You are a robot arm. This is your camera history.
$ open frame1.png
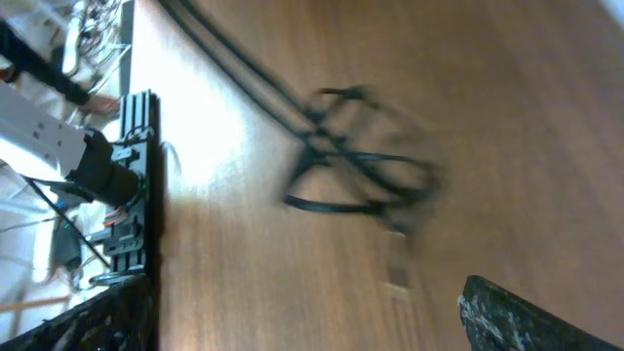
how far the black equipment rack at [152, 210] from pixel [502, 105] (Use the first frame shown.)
About 54.6 cm, straight-line.
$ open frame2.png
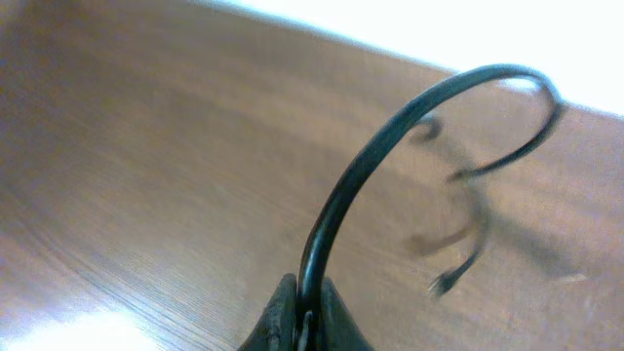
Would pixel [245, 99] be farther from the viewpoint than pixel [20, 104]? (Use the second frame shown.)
No.
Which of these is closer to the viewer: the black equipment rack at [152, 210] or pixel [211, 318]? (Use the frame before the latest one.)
Pixel [211, 318] is in front.
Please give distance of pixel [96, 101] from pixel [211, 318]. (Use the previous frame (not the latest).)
Around 180.7 cm.
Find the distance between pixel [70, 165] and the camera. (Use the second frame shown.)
Estimated at 41.9 cm.
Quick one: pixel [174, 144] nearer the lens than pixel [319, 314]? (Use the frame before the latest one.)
No.
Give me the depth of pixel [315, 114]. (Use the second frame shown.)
The camera is 37.4 cm from pixel [315, 114].
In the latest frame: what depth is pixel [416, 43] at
The camera is 37.5 cm from pixel [416, 43].
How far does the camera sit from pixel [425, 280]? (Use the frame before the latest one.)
Close to 38.4 cm.
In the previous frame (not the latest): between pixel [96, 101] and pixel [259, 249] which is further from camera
Pixel [96, 101] lies farther out.
